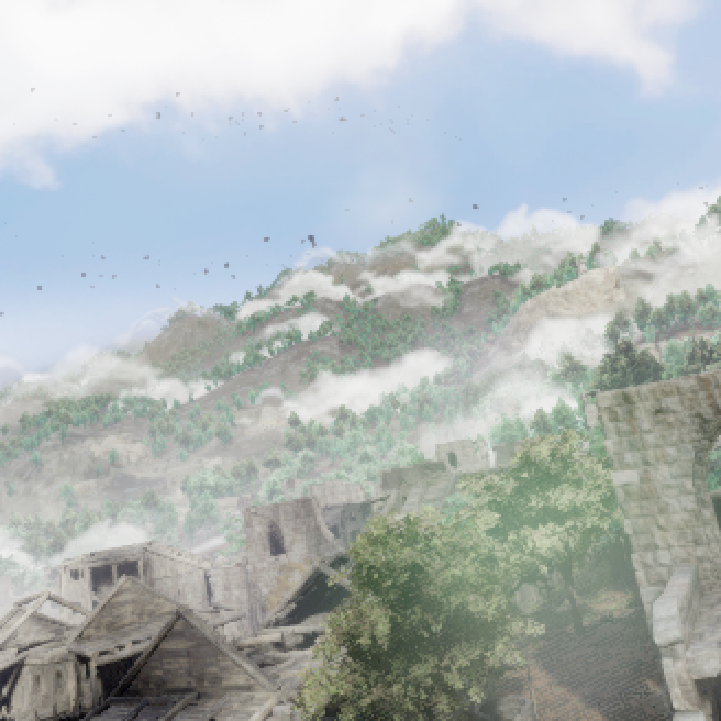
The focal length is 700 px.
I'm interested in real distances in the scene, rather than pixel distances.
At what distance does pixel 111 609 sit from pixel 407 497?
65.2 feet

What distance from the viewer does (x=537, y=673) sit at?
28269 mm

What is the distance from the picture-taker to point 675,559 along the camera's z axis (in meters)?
18.2

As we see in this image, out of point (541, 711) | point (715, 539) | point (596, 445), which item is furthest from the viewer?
point (596, 445)

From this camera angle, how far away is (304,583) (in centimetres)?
3864

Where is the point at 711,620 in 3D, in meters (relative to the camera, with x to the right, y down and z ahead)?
(7.49, 5.44, 14.98)

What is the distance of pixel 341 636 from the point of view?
20.9 m

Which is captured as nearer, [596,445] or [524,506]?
[524,506]

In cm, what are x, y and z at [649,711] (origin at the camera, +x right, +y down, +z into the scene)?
(936, 1104, 2313)

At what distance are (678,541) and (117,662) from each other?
39448 millimetres

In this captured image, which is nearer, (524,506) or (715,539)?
(715,539)

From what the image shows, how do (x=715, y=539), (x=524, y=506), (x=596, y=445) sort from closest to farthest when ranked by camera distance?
1. (x=715, y=539)
2. (x=524, y=506)
3. (x=596, y=445)

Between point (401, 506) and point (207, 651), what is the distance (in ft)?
74.2

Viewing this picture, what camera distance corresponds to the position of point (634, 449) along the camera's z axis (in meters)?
18.8

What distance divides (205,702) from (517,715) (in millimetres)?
12253

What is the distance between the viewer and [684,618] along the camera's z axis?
1391 cm

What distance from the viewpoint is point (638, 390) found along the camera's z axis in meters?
18.9

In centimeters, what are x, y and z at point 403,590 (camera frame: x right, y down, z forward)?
(139, 644, 2095)

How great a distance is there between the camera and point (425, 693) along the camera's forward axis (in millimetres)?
19547

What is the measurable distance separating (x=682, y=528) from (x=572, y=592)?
1446 centimetres

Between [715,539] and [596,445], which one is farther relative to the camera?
[596,445]

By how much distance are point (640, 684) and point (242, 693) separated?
1444 centimetres

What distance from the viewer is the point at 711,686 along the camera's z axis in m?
14.7
